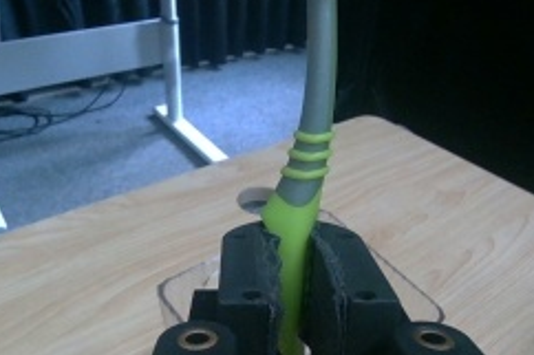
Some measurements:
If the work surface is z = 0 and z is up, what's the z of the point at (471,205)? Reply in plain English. Its height is 0 mm.
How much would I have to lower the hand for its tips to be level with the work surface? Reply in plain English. The tips are 197 mm up.
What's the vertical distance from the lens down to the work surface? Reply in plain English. The camera is at 275 mm.
